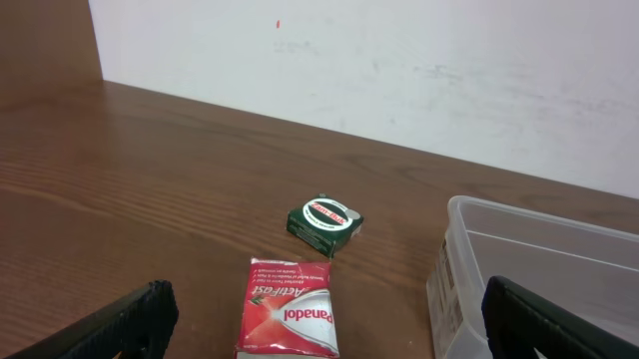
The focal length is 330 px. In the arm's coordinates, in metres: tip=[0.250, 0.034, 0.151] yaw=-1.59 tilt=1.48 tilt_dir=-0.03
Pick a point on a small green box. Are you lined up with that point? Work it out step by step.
Small green box: pixel (322, 222)
Spot straight below the gripper: below the picture
Error right in the picture: about 0.026 m
Error up in the picture: about 0.206 m
Picture right, in the arm's axes = (cos(yaw), sin(yaw)) = (cos(-1.59), sin(-1.59)) = (-0.019, -1.000)
Picture up, in the arm's axes = (-sin(yaw), cos(yaw)) = (1.000, -0.019)
Move = error right * picture right + error up * picture up = 0.026 * (-0.019, -1.000) + 0.206 * (1.000, -0.019) = (0.206, -0.030) m
New position = tip + move = (0.250, 0.034) + (0.206, -0.030) = (0.456, 0.004) m
Length of the move = sqrt(0.206^2 + (-0.030)^2) = 0.208 m
Lined up (within 0.02 m)? 0.208 >= 0.02, so no
